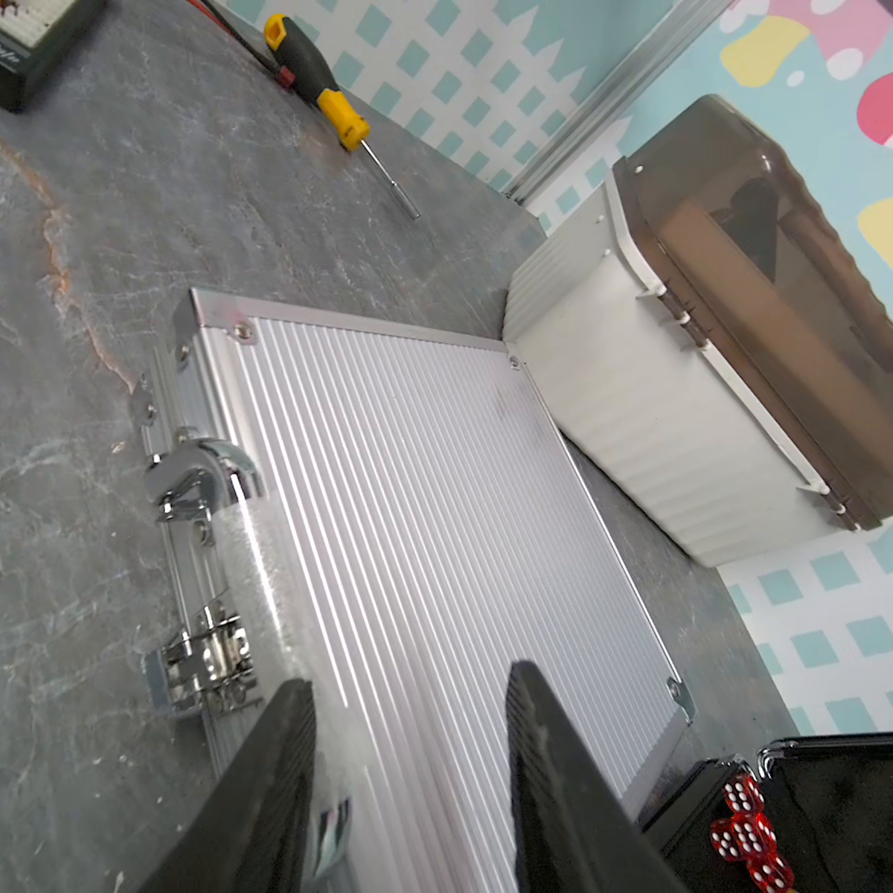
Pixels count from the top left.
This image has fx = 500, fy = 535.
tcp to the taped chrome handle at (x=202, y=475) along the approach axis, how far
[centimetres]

About 5.4 cm

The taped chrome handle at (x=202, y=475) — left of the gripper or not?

Yes

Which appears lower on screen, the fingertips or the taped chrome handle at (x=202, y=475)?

The fingertips

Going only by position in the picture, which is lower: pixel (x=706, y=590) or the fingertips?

The fingertips

